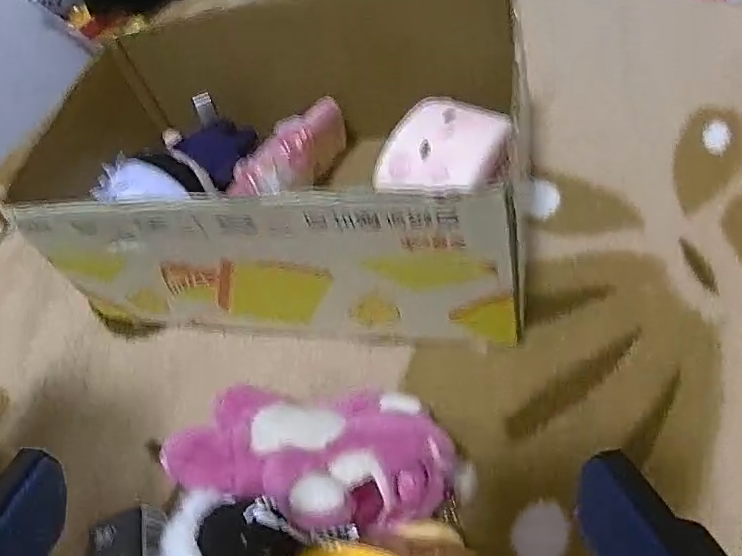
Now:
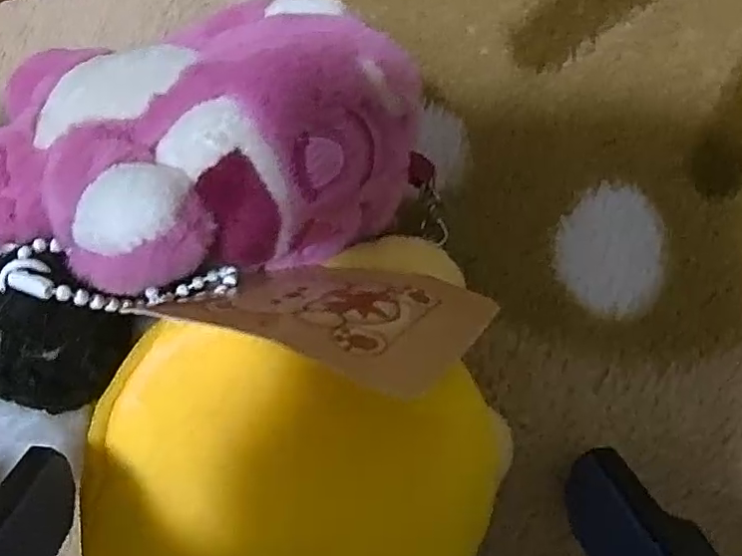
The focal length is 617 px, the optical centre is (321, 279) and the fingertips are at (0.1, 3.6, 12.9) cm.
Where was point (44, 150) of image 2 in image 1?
[261, 453]
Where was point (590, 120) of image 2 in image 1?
[538, 468]
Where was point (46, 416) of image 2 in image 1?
out of view
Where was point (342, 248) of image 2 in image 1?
[406, 523]
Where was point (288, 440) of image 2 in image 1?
out of view
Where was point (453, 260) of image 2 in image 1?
[458, 534]
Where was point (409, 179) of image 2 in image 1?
[442, 495]
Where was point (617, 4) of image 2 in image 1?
[561, 404]
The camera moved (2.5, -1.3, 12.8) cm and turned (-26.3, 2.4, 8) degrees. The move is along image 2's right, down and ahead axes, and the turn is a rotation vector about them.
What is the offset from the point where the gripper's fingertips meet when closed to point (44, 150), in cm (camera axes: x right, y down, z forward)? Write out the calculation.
Match in image 1: (261, 453)
Lens distortion: too large to triangulate
Depth ≈ 11.7 cm
Right of the camera ≈ -5.8 cm
Down from the camera ≈ -2.7 cm
Offset = (right, down, depth) − fingertips = (-5.8, -2.7, 11.7) − (0.1, 3.6, 12.9) = (-5.9, -6.3, -1.2) cm
Between the fingers? no
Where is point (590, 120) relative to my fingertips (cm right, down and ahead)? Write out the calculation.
Match in image 1: (538, 468)
Lens distortion: too large to triangulate
Depth ≈ 12.1 cm
Right of the camera ≈ 5.8 cm
Down from the camera ≈ -3.4 cm
Offset = (right, down, depth) − fingertips = (5.8, -3.4, 12.1) − (0.1, 3.6, 12.9) = (5.7, -7.0, -0.8) cm
Between the fingers? no
